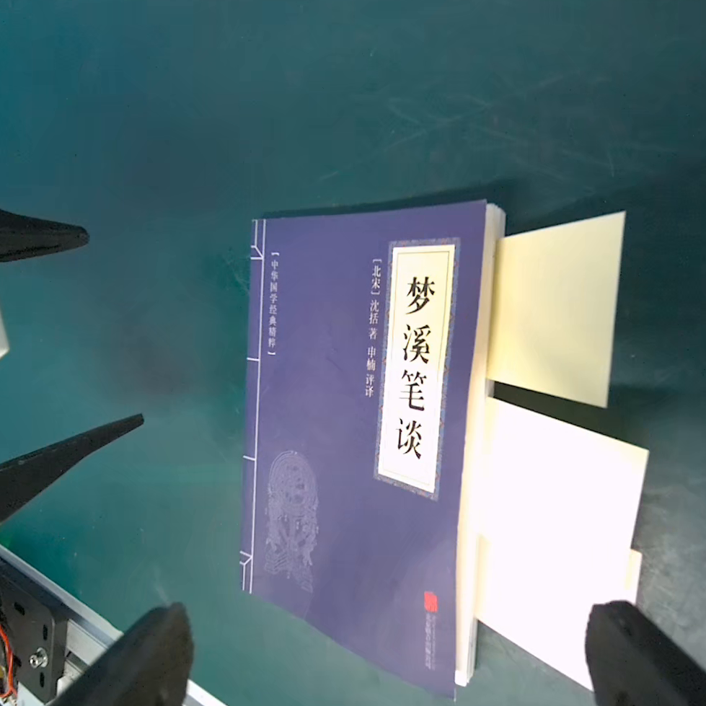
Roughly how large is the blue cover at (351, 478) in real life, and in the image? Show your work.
Real size ≈ 19.5 cm
Endpoints: (340, 643), (370, 213)
Size in pixels = √((370 − 340)² + (643 − 213)²) = 431 px
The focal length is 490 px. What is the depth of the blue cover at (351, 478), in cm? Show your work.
Depth = focal length × real size / size in pixels = 490 × 19.5 / 431 = 22.2 cm
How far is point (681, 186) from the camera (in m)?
0.170
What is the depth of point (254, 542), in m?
0.265
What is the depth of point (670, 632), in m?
0.177
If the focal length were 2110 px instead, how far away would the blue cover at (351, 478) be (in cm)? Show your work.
Depth = focal length × real size / size in pixels = 2110 × 19.5 / 431 = 95.5 cm
